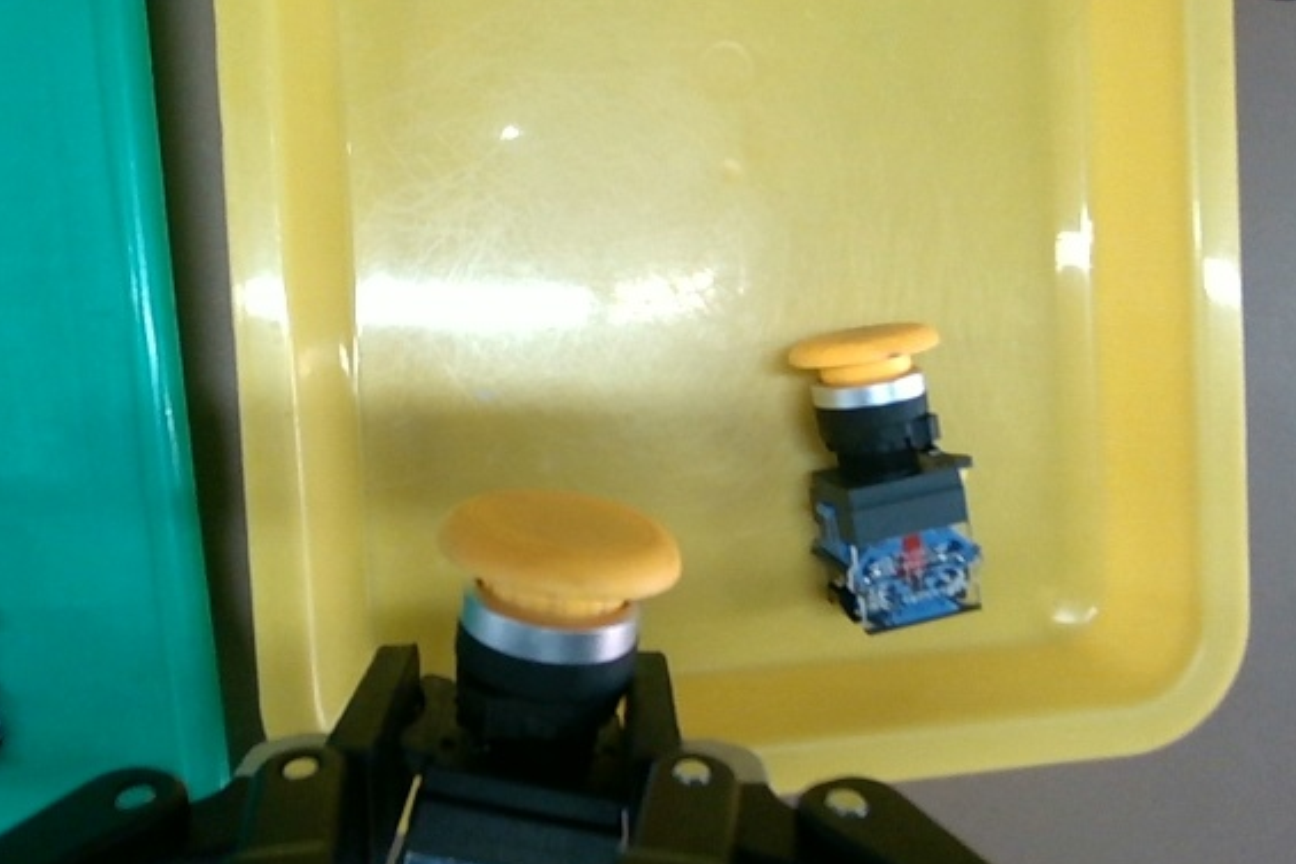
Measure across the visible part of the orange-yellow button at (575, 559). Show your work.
Physical span ≈ 3.7 cm
Opposite edges: (450, 559), (680, 559)
Apparent span = 680 - 450 = 230 px
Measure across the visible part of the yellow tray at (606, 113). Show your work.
Physical span ≈ 26.5 cm
Opposite edges: (237, 314), (1237, 286)
Apparent span = √((1237 - 237)² + (314 - 286)²) = 1000 px
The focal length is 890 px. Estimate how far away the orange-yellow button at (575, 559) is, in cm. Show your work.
Depth = focal length × physical span / apparent span = 890 × 3.7 / 230 = 14.3 cm
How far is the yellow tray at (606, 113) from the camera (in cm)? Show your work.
Depth = focal length × physical span / apparent span = 890 × 26.5 / 1000 = 23.6 cm
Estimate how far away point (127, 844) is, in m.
0.101
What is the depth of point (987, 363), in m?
0.264
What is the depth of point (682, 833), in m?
0.103
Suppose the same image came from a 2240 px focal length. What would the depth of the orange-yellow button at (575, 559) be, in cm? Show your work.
Depth = focal length × physical span / apparent span = 2240 × 3.7 / 230 = 36.0 cm
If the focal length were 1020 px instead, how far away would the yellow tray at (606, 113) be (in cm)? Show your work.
Depth = focal length × physical span / apparent span = 1020 × 26.5 / 1000 = 27.0 cm
